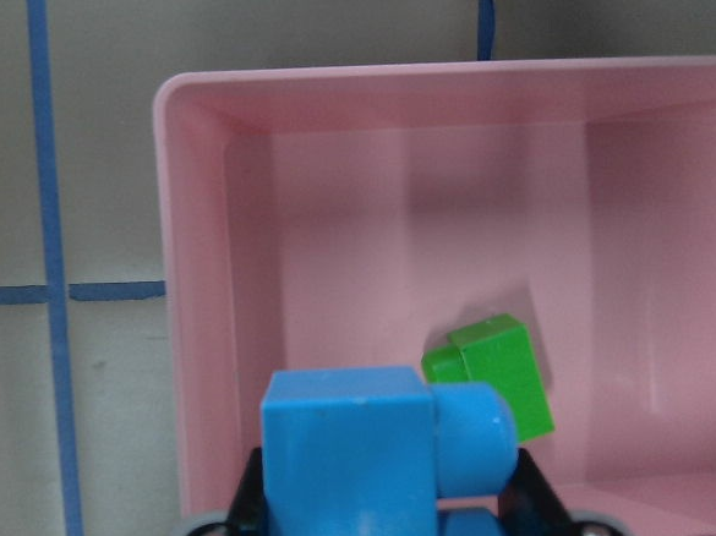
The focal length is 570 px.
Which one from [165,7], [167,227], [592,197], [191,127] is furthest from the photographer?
[592,197]

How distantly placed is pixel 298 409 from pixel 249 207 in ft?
0.613

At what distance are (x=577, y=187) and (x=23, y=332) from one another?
30.1 centimetres

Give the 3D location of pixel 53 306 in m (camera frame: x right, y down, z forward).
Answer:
(-0.158, 0.020, 0.293)

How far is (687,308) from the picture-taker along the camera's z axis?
315 millimetres

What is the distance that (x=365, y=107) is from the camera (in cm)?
23.7

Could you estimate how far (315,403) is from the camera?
12.1 centimetres

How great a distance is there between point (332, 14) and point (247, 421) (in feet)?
0.710

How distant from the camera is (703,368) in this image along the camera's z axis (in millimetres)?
320

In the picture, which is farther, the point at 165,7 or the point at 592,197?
the point at 592,197

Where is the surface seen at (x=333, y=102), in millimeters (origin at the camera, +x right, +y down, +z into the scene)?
(-10, -66, 226)

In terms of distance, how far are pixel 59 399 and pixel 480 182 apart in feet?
0.821

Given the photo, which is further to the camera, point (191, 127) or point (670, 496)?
point (670, 496)

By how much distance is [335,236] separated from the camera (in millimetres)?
296

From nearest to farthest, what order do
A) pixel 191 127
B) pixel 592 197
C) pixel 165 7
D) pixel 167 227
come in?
pixel 167 227, pixel 191 127, pixel 165 7, pixel 592 197

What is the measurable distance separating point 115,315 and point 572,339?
0.245 meters

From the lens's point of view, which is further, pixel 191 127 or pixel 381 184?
pixel 381 184

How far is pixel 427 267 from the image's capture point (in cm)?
30.2

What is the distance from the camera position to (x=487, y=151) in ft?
0.978

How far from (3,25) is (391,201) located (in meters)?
0.212

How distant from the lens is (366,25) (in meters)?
0.290

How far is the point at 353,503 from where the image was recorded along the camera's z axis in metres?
0.121

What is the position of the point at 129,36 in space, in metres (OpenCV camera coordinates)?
(-0.115, -0.116, 0.283)
